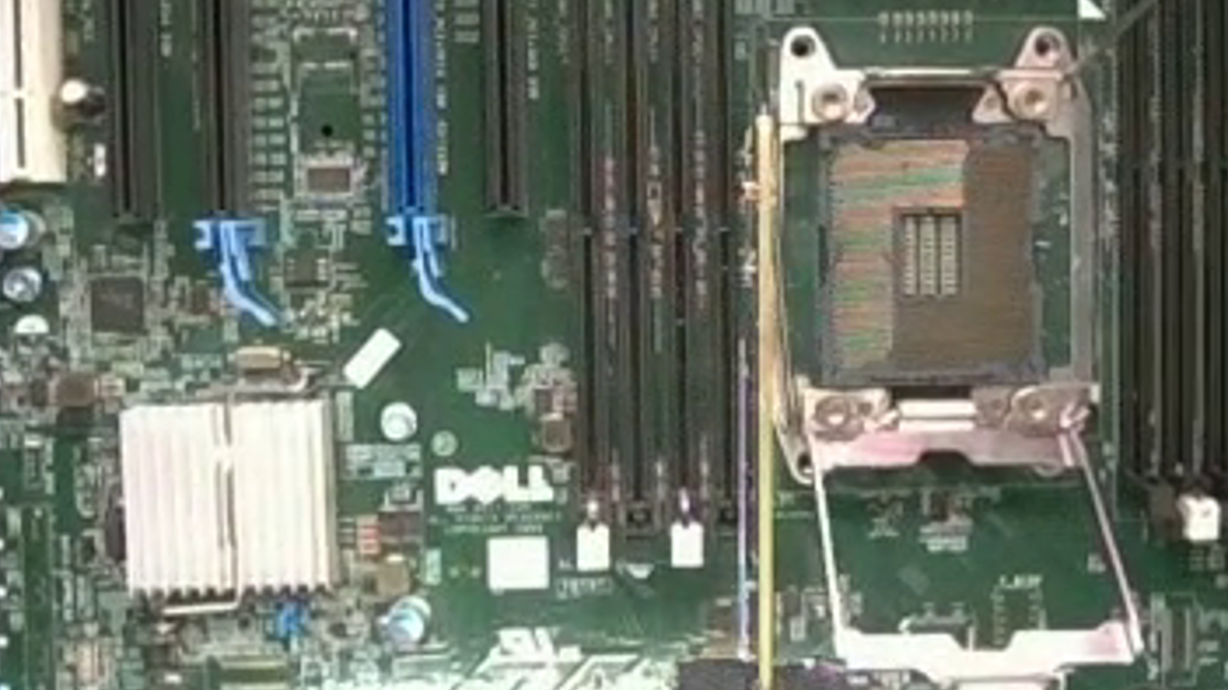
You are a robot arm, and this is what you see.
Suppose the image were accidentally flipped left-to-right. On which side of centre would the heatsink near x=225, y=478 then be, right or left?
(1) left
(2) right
2
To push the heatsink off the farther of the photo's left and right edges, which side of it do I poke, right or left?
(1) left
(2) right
1
